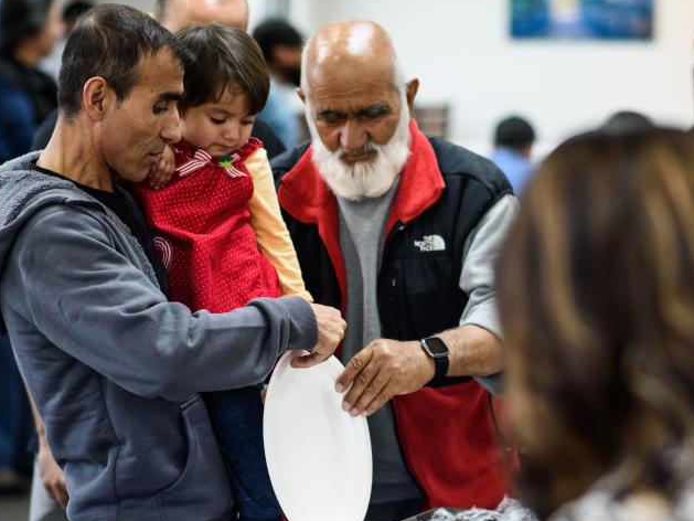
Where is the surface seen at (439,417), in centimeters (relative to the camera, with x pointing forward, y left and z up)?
(288, -20, -33)

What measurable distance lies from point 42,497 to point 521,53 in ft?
27.5

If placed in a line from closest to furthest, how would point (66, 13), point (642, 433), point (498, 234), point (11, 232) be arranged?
1. point (642, 433)
2. point (11, 232)
3. point (498, 234)
4. point (66, 13)

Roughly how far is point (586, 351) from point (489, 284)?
1570mm

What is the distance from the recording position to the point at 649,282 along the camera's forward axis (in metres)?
1.25

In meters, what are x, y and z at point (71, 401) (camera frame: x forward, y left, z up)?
(2.22, 0.45, -0.23)

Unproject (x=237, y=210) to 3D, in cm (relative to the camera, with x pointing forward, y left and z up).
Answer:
(258, 21, 10)

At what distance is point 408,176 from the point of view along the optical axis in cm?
295

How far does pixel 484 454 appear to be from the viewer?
2.97 m

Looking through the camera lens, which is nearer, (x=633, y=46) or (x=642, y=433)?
(x=642, y=433)

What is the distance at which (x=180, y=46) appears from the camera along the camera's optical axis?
95.1 inches

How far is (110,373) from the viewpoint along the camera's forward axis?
84.0 inches

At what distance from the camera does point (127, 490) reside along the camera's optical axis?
7.28 ft

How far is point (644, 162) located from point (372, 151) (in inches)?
64.3

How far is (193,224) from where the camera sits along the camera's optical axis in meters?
2.47

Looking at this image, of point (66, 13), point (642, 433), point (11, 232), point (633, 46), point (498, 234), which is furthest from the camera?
point (633, 46)

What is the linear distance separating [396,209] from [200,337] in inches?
33.6

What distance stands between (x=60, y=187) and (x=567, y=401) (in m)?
1.17

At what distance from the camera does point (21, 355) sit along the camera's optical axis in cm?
225

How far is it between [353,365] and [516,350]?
48.5 inches

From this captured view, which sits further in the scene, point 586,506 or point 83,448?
point 83,448

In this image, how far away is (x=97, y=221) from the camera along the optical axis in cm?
218
